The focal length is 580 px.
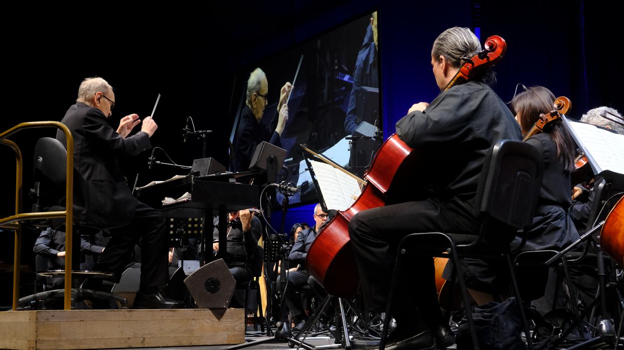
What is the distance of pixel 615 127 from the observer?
372 centimetres

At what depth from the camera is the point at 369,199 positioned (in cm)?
253

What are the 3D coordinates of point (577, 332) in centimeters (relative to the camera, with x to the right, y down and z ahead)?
(175, 104, 379)

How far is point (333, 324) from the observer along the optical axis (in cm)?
674

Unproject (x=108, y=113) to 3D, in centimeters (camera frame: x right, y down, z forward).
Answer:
(-149, -45, 421)

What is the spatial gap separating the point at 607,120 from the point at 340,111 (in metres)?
5.01

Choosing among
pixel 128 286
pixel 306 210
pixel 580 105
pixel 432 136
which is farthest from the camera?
pixel 306 210

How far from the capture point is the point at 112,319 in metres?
3.21

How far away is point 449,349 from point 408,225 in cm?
121

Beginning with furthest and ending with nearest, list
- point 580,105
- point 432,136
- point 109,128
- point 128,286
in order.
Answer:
point 580,105 > point 128,286 > point 109,128 > point 432,136

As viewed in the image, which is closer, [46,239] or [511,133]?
[511,133]

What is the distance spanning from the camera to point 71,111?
382cm

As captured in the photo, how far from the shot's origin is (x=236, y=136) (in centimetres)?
1068

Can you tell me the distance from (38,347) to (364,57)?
623cm

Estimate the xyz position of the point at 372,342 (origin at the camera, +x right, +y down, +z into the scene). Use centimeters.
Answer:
(40, 109, 375)

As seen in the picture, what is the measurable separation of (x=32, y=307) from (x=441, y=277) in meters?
2.77

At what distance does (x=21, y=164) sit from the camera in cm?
367

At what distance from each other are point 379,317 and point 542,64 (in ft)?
13.2

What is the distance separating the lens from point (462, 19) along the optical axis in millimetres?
7227

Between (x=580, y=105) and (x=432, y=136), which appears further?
(x=580, y=105)

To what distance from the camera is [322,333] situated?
4797 millimetres

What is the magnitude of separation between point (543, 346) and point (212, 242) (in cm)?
242

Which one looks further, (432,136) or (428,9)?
(428,9)
